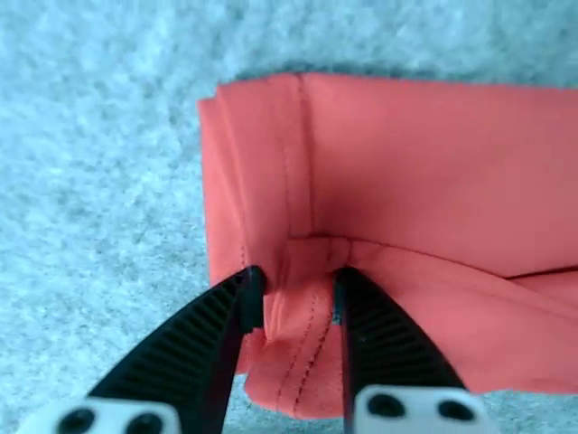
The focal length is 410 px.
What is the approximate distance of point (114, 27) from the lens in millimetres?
86

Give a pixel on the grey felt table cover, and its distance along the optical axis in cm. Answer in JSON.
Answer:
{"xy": [91, 181], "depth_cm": 11.0}

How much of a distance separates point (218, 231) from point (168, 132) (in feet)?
0.101

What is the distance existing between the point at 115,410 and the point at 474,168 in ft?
0.313

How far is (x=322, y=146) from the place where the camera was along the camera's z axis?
10.0 cm

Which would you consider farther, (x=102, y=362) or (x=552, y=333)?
(x=102, y=362)

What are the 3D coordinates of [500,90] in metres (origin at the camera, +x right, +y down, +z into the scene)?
(0.050, -0.027, 0.092)

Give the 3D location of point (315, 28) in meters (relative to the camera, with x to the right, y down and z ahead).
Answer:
(0.008, -0.038, 0.085)

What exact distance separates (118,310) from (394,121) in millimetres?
110

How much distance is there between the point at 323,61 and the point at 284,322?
78 millimetres

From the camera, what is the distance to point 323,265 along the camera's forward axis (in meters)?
0.119

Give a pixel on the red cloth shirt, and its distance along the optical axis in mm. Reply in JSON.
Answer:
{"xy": [406, 181], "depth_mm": 105}

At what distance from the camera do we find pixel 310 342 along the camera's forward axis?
13.0 centimetres

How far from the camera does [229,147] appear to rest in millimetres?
101

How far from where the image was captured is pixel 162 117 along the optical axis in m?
0.098

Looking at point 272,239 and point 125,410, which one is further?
point 272,239

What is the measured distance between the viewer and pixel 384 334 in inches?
3.71

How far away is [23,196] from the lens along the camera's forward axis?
115mm

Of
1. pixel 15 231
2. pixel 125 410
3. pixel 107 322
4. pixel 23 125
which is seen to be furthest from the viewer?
pixel 107 322
